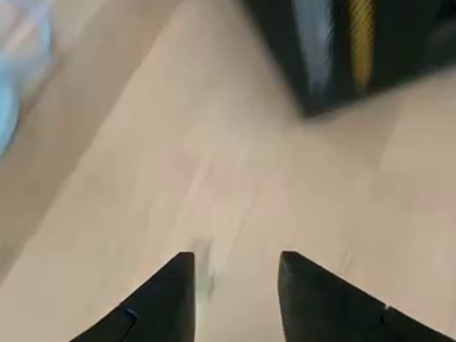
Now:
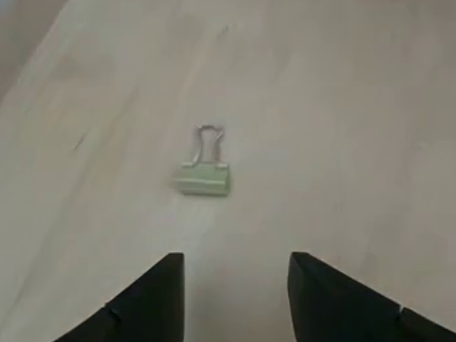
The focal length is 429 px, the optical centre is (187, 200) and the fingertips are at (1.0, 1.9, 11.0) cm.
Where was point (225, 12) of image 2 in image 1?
[216, 149]
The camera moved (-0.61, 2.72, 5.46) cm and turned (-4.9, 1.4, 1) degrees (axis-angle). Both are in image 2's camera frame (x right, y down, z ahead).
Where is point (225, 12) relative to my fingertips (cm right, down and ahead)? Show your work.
Same point in image 1: (216, 149)
Lens distortion: small
With the camera's turn undone = (216, 149) rotated by (4.9, -1.4, -1) degrees = (205, 111)
Shift in y = 111 - 12 = 99 px
Pixels from centre = 111 - 200 = -89 px
Depth = (focal length · move down - pixels from centre · move ahead) / shift = (429 · 2.72 - (-89) · 5.46) / 99 = (1166.88 - (-485.94)) / 99 = 1652.82 / 99 = 16.7 cm
Right of the camera = (x - centre x) · depth / focal length = (225 - 187) · 16.7 / 429 = 1.5 cm
Down from the camera = (y - centre y) · depth / focal length = (12 - 200) · 16.7 / 429 = -7.3 cm
From the fingertips = (right, down, depth) - fingertips = (1.5, -7.3, 16.7) - (1.0, 1.9, 11.0) = (0.5, -9.2, 5.7) cm
Between the fingers? no
